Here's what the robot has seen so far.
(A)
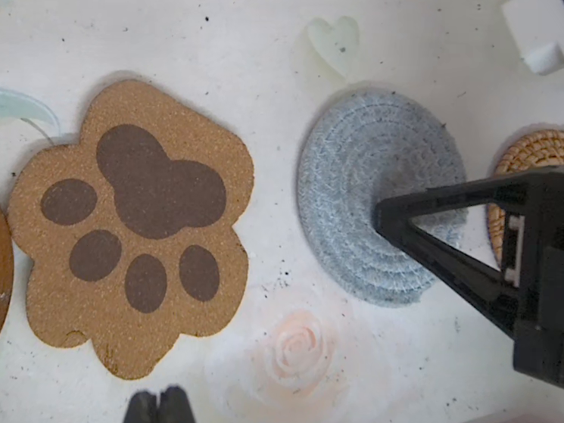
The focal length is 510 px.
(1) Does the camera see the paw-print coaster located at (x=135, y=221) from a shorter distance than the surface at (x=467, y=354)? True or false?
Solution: True
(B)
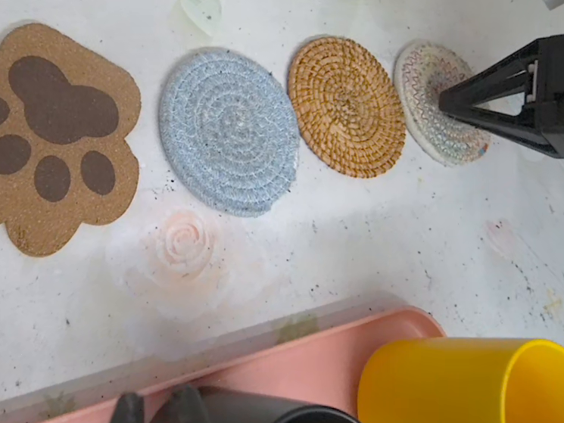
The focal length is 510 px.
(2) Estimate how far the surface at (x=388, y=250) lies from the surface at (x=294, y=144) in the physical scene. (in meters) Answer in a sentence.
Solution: A straight line from the surface at (x=294, y=144) to the surface at (x=388, y=250) would be 0.101 m long.
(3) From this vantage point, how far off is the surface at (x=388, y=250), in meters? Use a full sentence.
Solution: The distance between the camera and the surface at (x=388, y=250) comes out to 0.402 m.
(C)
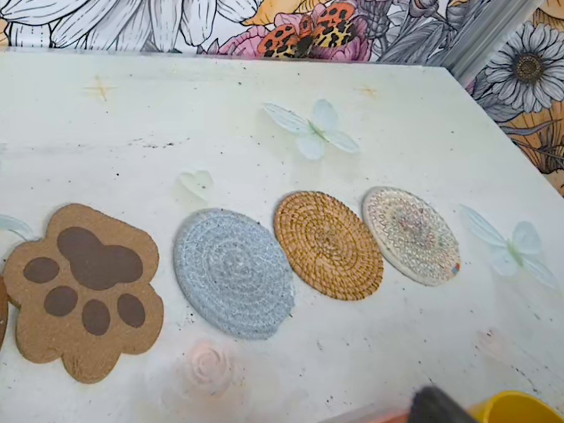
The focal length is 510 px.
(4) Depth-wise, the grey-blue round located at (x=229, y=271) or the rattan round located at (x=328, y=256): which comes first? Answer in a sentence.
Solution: Weighing the grey-blue round located at (x=229, y=271) against the rattan round located at (x=328, y=256) for camera distance, the nearer is the grey-blue round.
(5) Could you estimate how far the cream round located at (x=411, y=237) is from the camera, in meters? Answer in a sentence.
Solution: From where the picture was taken, the cream round located at (x=411, y=237) is about 0.564 m away.
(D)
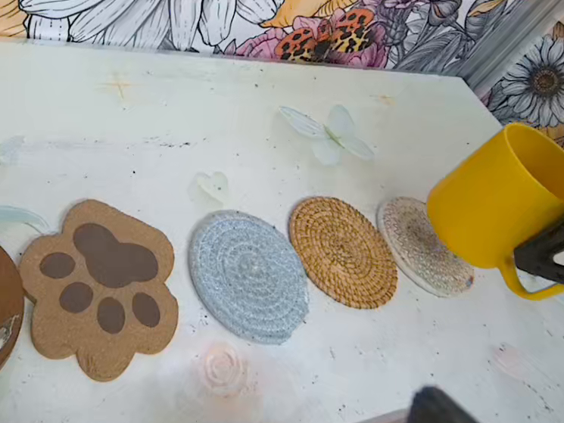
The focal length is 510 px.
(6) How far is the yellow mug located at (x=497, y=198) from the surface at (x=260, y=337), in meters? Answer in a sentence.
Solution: The distance of the yellow mug located at (x=497, y=198) from the surface at (x=260, y=337) is about 0.213 m.
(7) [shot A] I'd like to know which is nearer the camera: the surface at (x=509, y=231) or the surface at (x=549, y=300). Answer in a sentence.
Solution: Between the surface at (x=509, y=231) and the surface at (x=549, y=300), the one closer to the camera is the surface at (x=549, y=300).
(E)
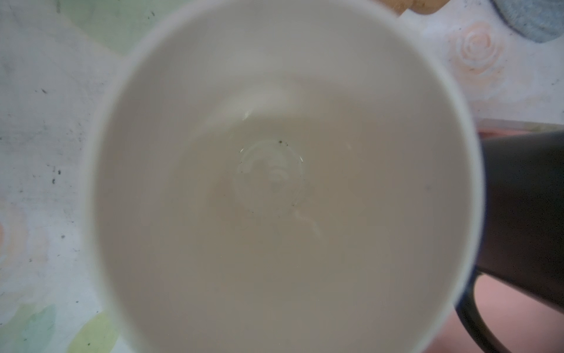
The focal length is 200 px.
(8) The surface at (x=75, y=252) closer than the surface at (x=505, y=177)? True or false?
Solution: False
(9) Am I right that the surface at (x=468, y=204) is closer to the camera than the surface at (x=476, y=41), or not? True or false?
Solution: True
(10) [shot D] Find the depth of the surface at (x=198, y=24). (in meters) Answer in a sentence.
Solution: Looking through the camera, the surface at (x=198, y=24) is about 0.570 m away.
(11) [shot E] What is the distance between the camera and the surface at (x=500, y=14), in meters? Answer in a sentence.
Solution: The z-distance from the camera to the surface at (x=500, y=14) is 0.155 m.
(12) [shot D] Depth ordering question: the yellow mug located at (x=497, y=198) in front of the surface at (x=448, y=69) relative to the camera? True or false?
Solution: True
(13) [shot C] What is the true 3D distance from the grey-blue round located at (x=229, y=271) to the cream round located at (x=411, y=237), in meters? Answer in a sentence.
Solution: The actual distance between the grey-blue round located at (x=229, y=271) and the cream round located at (x=411, y=237) is close to 0.218 m.
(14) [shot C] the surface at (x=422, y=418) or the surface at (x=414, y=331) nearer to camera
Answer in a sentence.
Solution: Between the surface at (x=422, y=418) and the surface at (x=414, y=331), the one that comes first in depth is the surface at (x=422, y=418).
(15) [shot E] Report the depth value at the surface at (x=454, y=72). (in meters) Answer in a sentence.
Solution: Measured from the camera, the surface at (x=454, y=72) is 0.154 m away.
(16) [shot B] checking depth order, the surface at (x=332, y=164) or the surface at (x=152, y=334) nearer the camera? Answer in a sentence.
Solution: From the camera's viewpoint, the closer of the surface at (x=332, y=164) and the surface at (x=152, y=334) is the surface at (x=152, y=334).
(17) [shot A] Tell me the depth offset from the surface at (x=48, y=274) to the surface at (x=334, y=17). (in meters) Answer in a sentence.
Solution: The depth of the surface at (x=334, y=17) exceeds that of the surface at (x=48, y=274) by 0.082 m.
